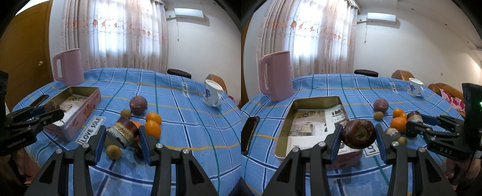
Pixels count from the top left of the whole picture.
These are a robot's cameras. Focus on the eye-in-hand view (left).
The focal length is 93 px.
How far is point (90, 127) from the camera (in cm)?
21.2
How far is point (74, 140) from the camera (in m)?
0.175
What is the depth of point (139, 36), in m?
1.306
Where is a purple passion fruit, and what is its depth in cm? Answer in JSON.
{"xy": [138, 103], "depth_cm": 23.3}
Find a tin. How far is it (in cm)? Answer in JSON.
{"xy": [84, 108], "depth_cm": 22.5}
